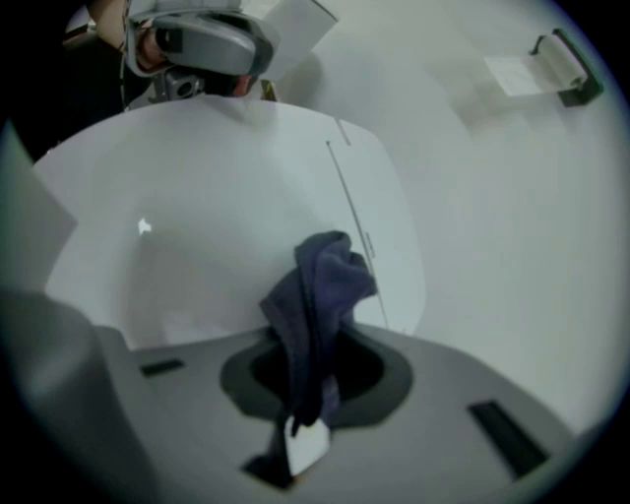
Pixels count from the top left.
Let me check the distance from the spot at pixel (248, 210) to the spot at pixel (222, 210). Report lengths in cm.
1.7 centimetres
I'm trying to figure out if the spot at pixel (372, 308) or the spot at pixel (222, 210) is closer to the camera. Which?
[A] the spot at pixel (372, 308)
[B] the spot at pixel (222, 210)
[B] the spot at pixel (222, 210)
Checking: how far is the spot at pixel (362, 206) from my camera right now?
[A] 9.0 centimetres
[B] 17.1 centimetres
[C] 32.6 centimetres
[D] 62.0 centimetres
[B] 17.1 centimetres
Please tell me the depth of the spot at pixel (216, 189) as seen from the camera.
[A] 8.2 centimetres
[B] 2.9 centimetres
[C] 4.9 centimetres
[A] 8.2 centimetres
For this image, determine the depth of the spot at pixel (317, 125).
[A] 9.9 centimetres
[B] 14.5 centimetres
[B] 14.5 centimetres
